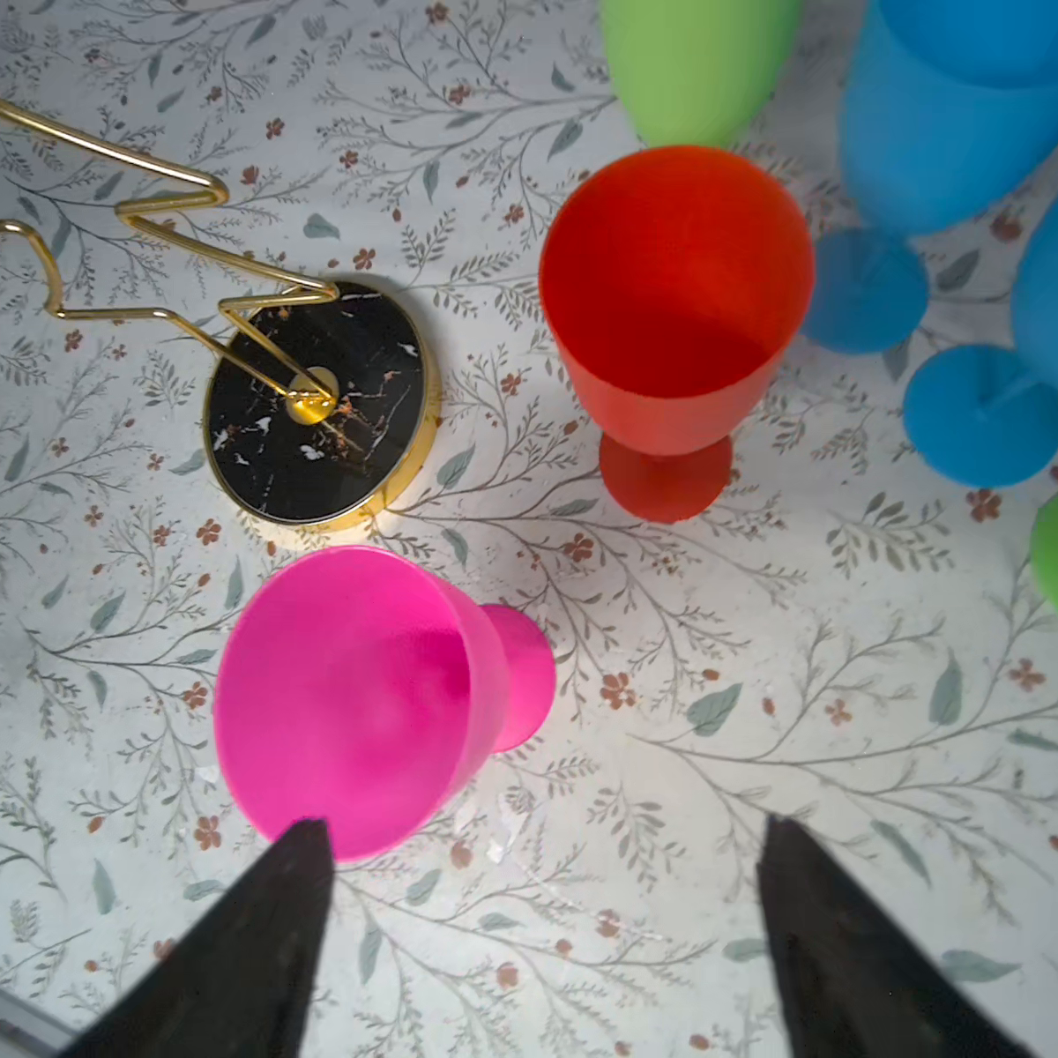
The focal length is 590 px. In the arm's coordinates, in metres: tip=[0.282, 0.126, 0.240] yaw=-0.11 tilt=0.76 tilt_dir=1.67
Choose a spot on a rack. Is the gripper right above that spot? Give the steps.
Rack: pixel (320, 404)
Going straight down, the gripper lands at: (627, 740)
Gap right in the picture ≈ -0.179 m
Gap up in the picture ≈ 0.184 m
Picture right, in the arm's axes = (cos(yaw), sin(yaw)) = (cos(-0.11), sin(-0.11)) = (0.994, -0.110)
Picture up, in the arm's axes = (-sin(yaw), cos(yaw)) = (0.110, 0.994)
Move = gap right · picture right + gap up · picture up = -0.179 · (0.994, -0.110) + 0.184 · (0.110, 0.994) = (-0.158, 0.203) m
New position = tip + move = (0.282, 0.126) + (-0.158, 0.203) = (0.124, 0.329) m
Length of the move = √((-0.158)² + 0.203²) = 0.257 m
Lined up (within 0.02 m)? 0.257 ≥ 0.02, so no
